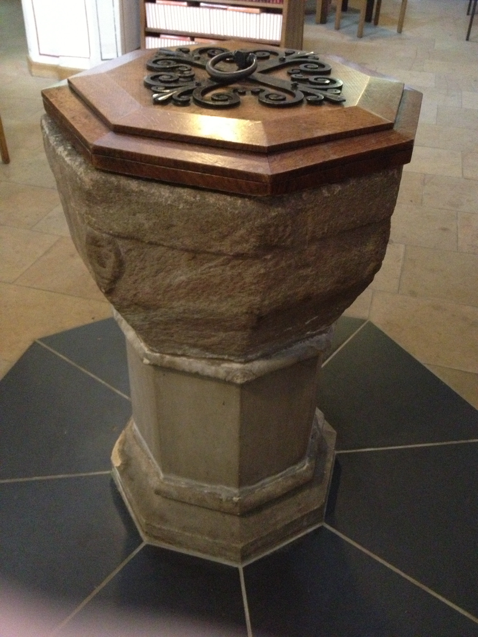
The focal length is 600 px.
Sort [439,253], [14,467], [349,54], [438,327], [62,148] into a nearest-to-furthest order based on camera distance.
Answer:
[62,148], [14,467], [438,327], [439,253], [349,54]

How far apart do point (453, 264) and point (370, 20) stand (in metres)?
5.12

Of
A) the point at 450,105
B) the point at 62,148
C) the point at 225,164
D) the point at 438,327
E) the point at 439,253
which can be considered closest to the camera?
the point at 225,164

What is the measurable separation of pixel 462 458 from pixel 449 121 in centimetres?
315

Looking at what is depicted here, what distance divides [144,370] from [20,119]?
3.25 meters

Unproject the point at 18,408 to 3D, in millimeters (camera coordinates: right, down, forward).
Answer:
(-710, 291, 1942)

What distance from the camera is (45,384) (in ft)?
6.68

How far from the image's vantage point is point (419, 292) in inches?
102

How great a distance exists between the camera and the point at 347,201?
3.42 ft

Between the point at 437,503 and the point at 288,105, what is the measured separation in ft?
3.84

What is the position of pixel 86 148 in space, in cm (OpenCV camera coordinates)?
(-26, -29, 102)

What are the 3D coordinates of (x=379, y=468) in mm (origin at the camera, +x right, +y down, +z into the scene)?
(418, 447, 1792)

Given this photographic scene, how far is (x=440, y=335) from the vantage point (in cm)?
236

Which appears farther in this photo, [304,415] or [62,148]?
[304,415]

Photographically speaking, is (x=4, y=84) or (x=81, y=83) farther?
(x=4, y=84)

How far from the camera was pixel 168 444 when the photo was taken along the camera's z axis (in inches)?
58.9

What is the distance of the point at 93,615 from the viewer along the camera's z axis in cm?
140

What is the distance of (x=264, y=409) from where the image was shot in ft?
4.56

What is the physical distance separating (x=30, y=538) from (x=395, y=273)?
1865mm

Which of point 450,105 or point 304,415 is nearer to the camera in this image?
point 304,415

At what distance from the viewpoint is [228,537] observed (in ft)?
4.98

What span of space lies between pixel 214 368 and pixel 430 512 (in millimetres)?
824

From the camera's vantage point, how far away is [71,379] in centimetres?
206
